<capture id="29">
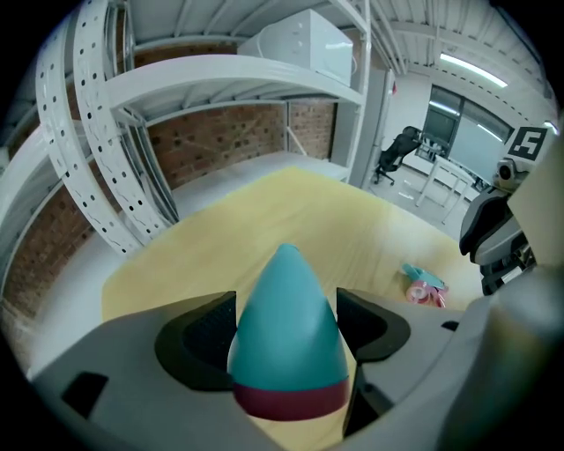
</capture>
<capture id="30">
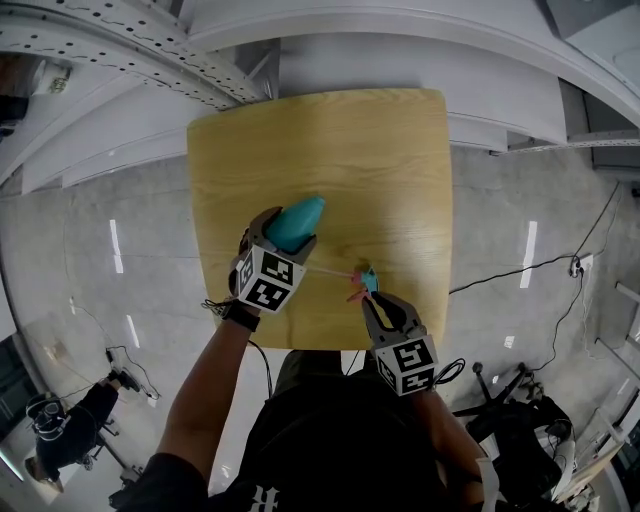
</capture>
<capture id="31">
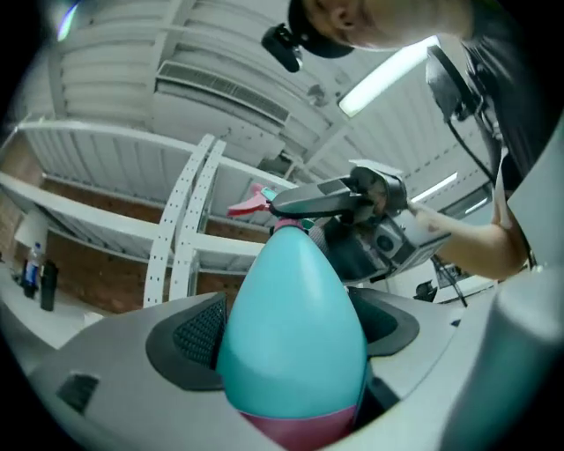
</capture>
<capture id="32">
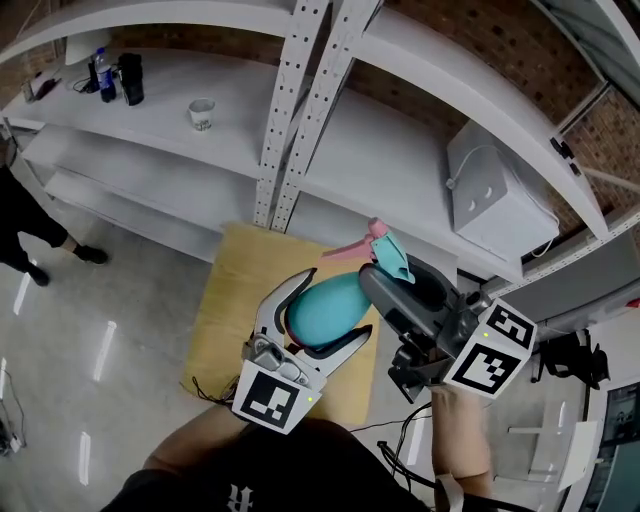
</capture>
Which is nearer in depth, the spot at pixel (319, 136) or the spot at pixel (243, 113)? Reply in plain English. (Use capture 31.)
It's the spot at pixel (243, 113).
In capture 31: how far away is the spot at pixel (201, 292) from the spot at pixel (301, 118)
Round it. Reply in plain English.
Roughly 77 inches.
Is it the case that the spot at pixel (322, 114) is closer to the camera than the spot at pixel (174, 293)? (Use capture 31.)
No.
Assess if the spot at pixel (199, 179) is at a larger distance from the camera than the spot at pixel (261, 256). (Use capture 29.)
Yes.
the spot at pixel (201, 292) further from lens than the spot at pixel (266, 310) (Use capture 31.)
Yes.
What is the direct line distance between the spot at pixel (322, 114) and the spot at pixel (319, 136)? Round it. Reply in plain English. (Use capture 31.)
Best guess: 10 inches.
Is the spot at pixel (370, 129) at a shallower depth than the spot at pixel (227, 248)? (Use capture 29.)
No.
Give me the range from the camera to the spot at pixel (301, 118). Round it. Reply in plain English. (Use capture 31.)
Close to 51 inches.
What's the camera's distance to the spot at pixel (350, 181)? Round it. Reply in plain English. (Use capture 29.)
That's 64 inches.
